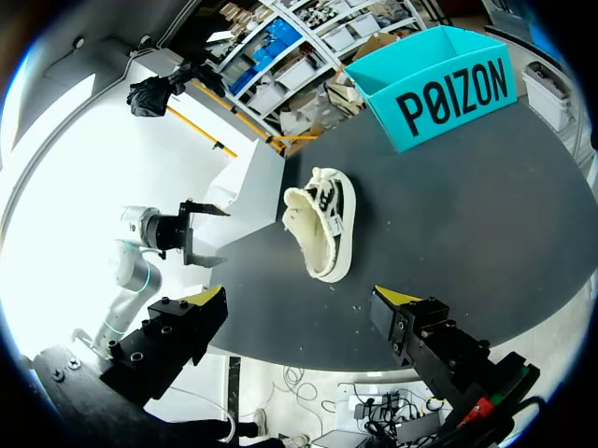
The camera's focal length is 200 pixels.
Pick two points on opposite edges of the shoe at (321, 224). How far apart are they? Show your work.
True size ≈ 13.1 cm
Opposite edges: (283, 222), (353, 227)
Size in pixels = √((353 - 283)² + (227 - 222)²) = 70 px
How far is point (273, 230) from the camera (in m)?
0.578
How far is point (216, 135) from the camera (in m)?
1.937
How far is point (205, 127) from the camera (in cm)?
183.8
